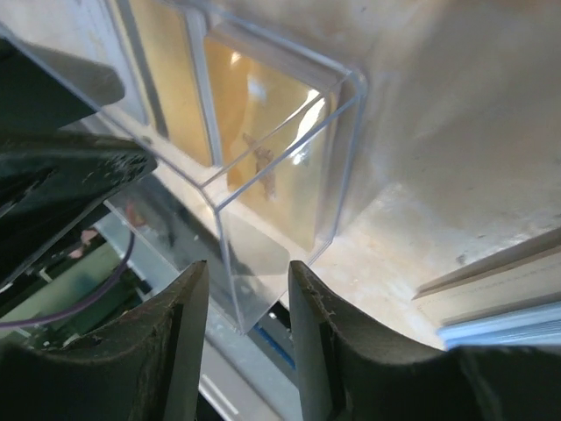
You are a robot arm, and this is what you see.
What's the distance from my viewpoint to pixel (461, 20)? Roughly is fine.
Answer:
9 centimetres
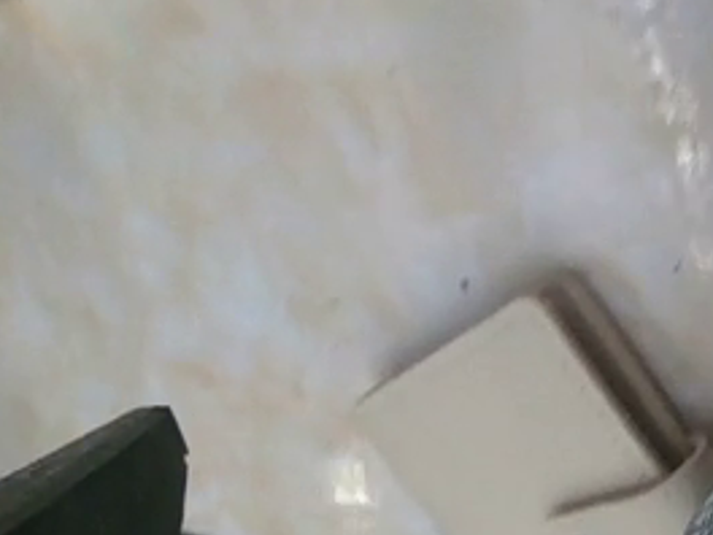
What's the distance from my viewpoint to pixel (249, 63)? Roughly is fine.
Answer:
27 centimetres
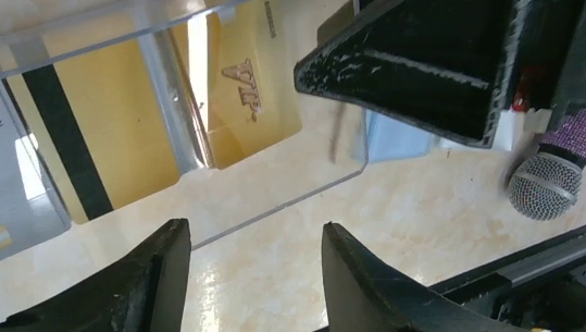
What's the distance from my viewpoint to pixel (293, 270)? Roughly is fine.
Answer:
32 centimetres
